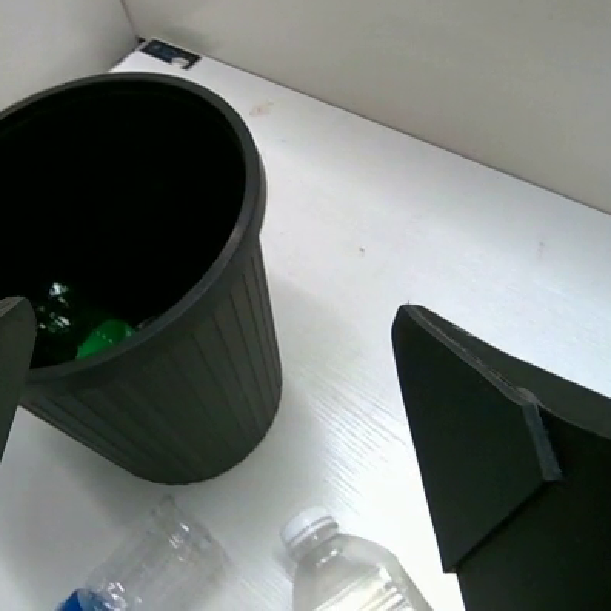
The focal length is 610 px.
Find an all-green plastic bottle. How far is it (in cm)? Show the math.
Pixel: (91, 334)
Edge pixels: (77, 351), (125, 323)
Apparent span = √((125 - 77)² + (351 - 323)²) = 56 px
True span ≈ 4.7 cm
Depth = focal length · true span / apparent span = 610 · 4.7 / 56 = 51.2 cm
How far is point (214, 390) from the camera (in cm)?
39.1
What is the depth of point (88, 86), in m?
0.43
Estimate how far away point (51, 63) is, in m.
0.87
